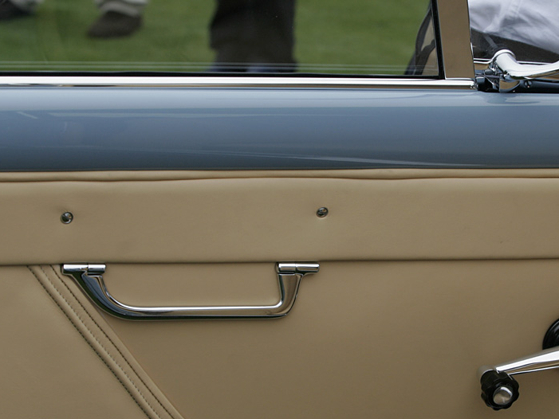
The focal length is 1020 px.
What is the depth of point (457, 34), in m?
0.920
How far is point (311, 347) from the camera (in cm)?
90.7
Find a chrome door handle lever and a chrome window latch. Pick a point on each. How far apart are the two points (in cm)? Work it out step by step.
Chrome door handle lever: pixel (132, 311), depth: about 87.6 cm
Chrome window latch: pixel (520, 70), depth: about 90.4 cm
Offset in the image plane: about 39.8 cm
Depth offset = 90.4 - 87.6 = 2.8 cm
Straight-line distance = sqrt(offset in the image plane^2 + depth offset^2) = sqrt(39.8^2 + 2.8^2) = 39.9 cm
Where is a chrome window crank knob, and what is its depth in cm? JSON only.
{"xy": [553, 355], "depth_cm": 90.6}
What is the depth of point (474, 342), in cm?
92.9
